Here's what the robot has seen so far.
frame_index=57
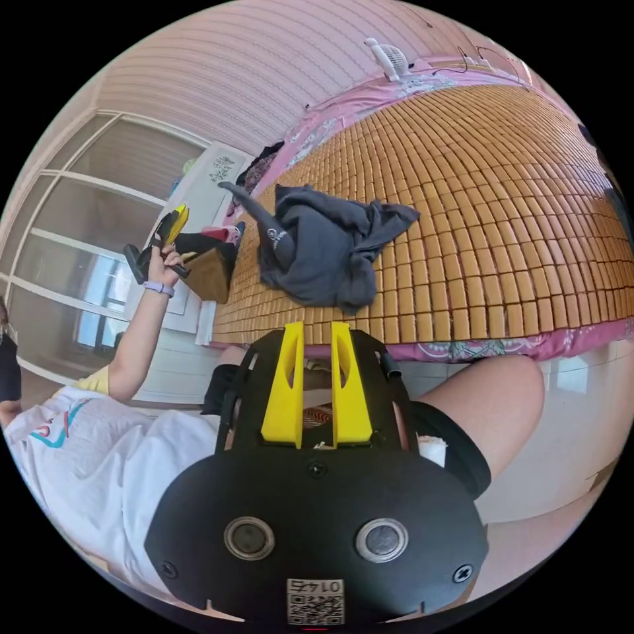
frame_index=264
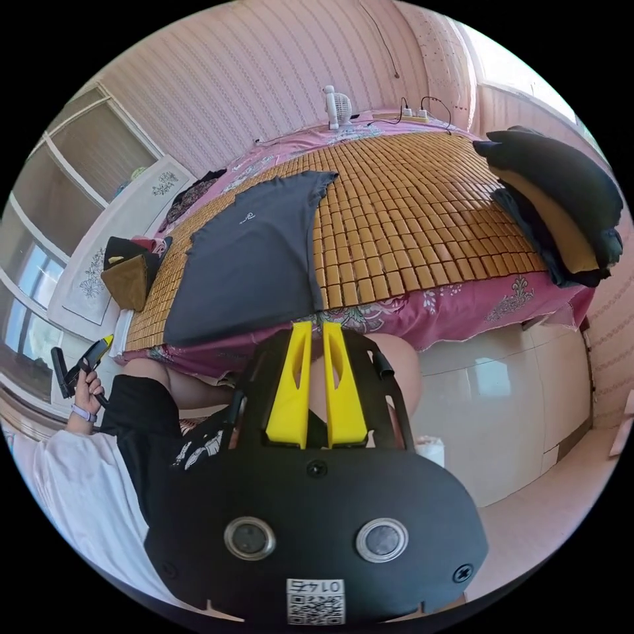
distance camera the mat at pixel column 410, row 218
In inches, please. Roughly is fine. 11
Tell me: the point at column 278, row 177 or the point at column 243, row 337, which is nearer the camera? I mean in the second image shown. point at column 243, row 337
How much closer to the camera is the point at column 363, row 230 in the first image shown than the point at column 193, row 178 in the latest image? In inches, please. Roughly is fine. 39
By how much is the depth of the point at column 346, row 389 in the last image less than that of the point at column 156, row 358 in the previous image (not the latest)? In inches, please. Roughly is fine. 34
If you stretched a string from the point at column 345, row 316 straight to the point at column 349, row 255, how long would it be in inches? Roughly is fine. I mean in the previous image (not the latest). 4
